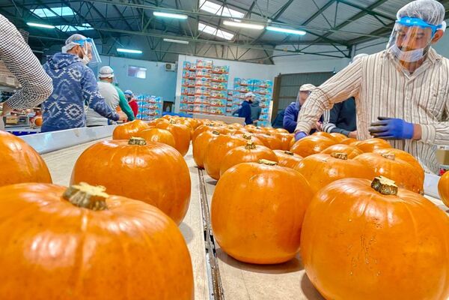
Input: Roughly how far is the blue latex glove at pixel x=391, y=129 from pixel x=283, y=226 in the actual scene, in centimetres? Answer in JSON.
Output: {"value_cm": 94.8}
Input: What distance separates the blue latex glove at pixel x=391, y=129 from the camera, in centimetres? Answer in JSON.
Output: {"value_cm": 192.6}
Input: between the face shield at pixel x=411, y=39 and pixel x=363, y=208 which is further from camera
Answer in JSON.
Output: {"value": "face shield at pixel x=411, y=39"}
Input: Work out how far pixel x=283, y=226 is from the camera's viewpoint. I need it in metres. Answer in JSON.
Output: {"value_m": 1.168}
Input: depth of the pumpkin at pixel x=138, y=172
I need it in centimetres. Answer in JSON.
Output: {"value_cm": 118.6}
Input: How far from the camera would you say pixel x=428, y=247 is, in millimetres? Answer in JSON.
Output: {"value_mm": 1035}
